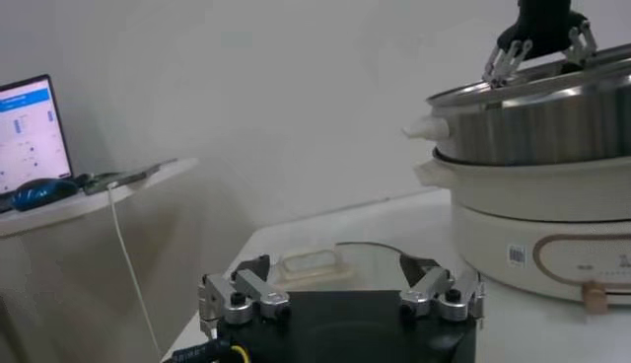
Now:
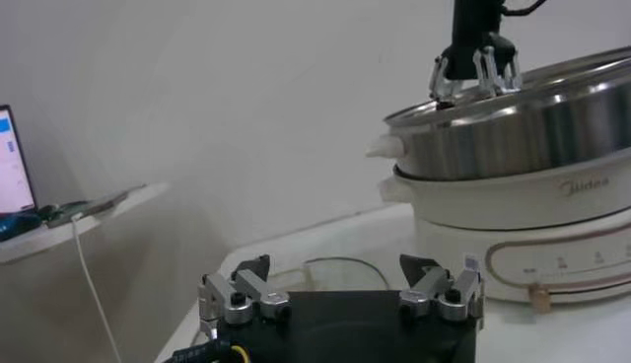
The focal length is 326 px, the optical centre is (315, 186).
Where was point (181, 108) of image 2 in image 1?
[213, 84]
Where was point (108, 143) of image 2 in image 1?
[141, 116]
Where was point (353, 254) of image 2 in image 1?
[381, 238]
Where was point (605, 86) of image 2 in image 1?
out of view
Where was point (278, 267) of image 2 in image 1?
[306, 248]
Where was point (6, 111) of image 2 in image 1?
[46, 81]
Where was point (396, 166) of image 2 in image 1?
[436, 149]
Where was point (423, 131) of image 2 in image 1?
[470, 112]
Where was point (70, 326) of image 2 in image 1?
[102, 291]
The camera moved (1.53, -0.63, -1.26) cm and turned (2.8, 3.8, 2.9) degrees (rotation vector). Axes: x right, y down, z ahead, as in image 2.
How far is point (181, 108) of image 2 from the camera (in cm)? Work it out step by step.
Match in image 1: (213, 84)
Lens distortion: small
With the camera's turn undone = (213, 84) rotated by (-2.8, -3.8, -2.9) degrees = (186, 105)
Shift in x = 186 - 181 = 5 px, too small to triangulate
Depth ~ 74.9 cm
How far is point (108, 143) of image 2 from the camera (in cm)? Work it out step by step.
Match in image 1: (141, 116)
Lens distortion: small
With the camera's turn undone = (141, 116) rotated by (-2.8, -3.8, -2.9) degrees = (111, 140)
Shift in x = 111 - 108 = 3 px, too small to triangulate
Depth ~ 77.4 cm
